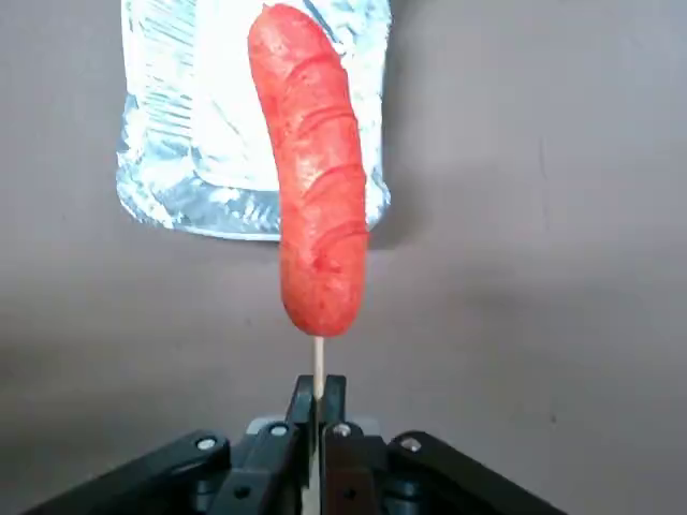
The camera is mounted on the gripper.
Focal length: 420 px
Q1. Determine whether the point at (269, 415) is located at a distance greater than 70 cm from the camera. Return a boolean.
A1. false

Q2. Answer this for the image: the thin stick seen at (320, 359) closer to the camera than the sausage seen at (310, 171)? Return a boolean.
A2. false

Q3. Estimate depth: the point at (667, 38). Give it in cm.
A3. 25.0 cm

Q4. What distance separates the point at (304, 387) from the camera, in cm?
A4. 13.9 cm

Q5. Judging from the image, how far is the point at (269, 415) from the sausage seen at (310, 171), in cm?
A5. 24.9 cm

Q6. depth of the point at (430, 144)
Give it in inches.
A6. 10.6 in

